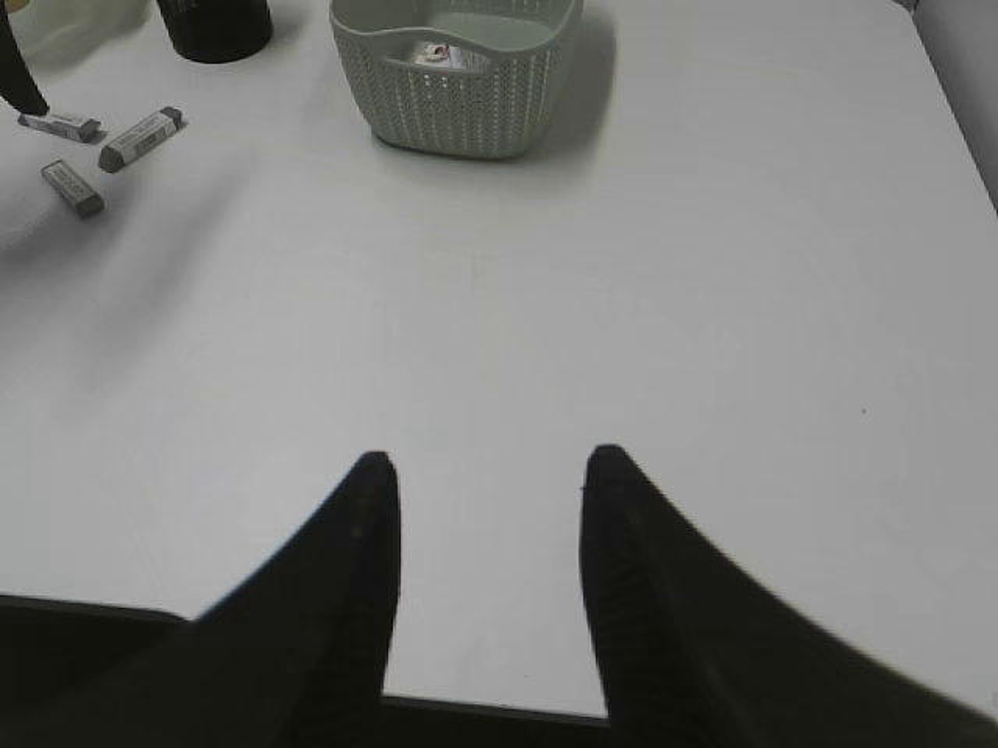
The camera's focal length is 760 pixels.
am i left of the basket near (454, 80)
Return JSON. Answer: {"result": false}
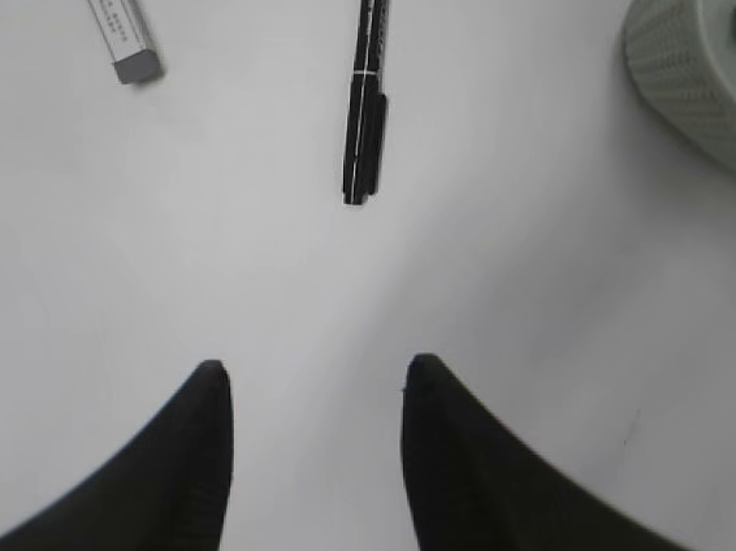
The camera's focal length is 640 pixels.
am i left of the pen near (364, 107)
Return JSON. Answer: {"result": true}
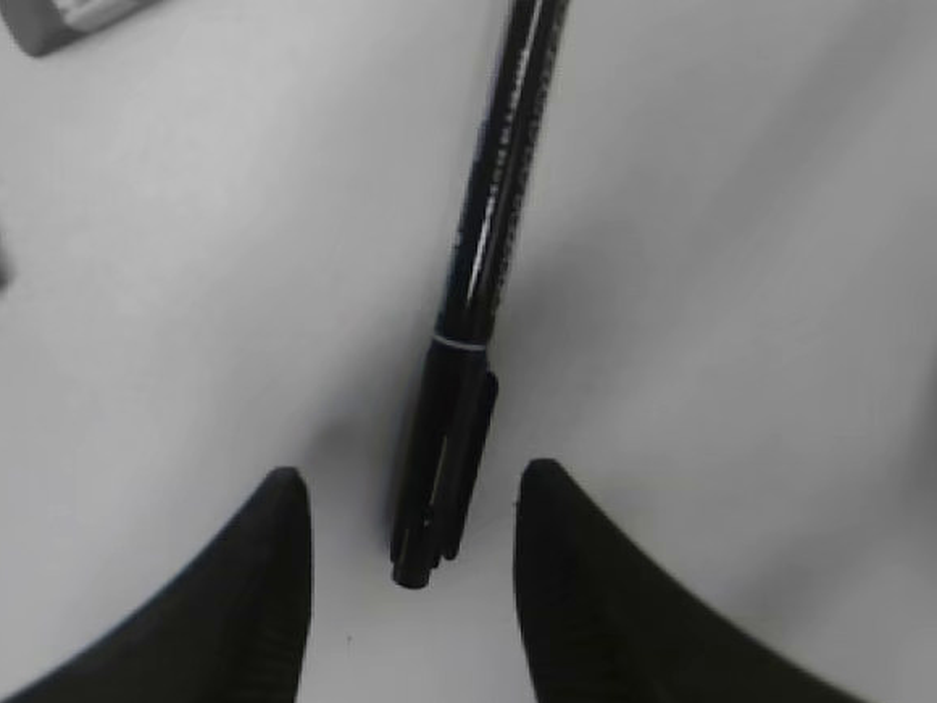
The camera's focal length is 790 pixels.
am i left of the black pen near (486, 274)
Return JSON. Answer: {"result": true}
